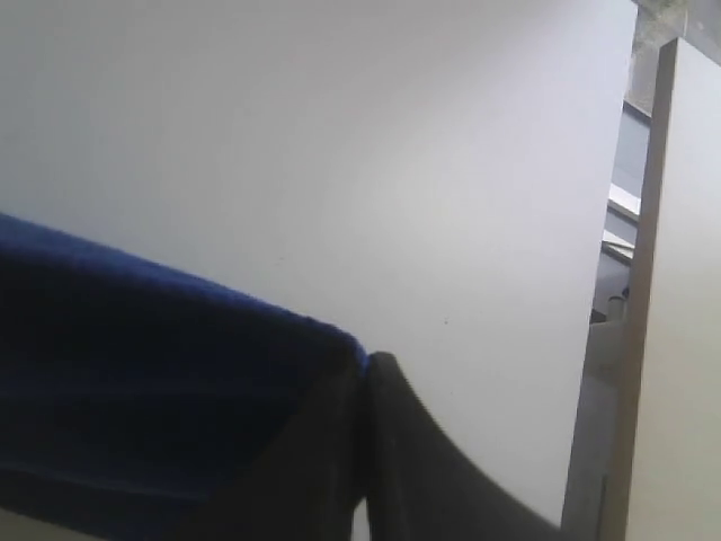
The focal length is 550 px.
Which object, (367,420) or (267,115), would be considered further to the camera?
(267,115)

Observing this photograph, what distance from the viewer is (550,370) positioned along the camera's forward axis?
436 mm

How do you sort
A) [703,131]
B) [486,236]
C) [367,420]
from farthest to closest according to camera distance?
[703,131] → [486,236] → [367,420]

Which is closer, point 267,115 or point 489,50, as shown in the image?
point 267,115

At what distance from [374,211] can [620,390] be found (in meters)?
0.274

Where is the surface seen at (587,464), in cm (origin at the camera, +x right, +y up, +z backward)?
(19.0, -18.0, -46.7)

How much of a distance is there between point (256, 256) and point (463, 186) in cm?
18.1

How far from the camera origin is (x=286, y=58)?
412mm

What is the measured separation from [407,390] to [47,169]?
1.010 feet

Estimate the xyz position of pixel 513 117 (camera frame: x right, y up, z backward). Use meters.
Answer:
(0.135, 0.114, -0.487)

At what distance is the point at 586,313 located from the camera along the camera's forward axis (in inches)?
18.28

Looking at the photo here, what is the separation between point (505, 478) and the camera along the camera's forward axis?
397 mm

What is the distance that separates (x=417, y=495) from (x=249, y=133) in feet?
1.134

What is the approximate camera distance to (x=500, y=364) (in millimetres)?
419

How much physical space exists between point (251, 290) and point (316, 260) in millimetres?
49

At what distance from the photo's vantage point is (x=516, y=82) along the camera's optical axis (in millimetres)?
499

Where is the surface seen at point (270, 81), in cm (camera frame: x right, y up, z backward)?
(-6.4, 12.0, -40.2)

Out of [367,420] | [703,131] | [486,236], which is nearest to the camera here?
[367,420]

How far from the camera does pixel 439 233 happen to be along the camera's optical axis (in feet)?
1.401

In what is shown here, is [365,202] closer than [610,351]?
Yes

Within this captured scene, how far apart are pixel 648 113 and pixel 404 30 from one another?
0.309 meters

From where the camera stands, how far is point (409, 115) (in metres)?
0.444

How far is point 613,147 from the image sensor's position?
526mm
